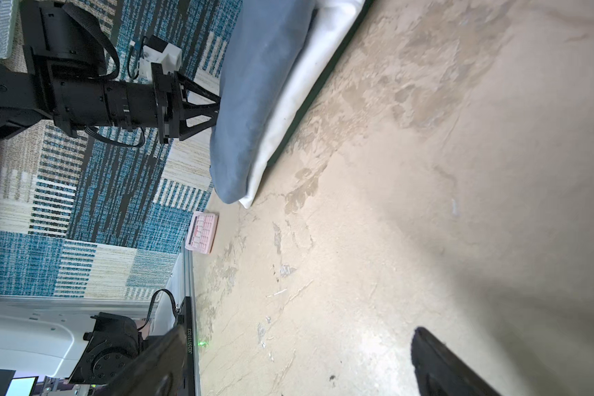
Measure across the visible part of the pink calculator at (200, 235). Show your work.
Real size ~ 7.6 cm
Opposite edges: (196, 251), (206, 213)
Size in the image = sqrt((206 - 196)**2 + (251 - 213)**2) = 39 px
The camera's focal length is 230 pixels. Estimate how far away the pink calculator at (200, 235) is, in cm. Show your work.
Distance from the camera = focal length * real size / size in the image = 230 * 7.6 / 39 = 44.8 cm
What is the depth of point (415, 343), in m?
0.091
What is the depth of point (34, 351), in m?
0.285
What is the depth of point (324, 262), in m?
0.195
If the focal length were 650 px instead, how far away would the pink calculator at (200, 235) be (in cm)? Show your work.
Distance from the camera = focal length * real size / size in the image = 650 * 7.6 / 39 = 126.7 cm
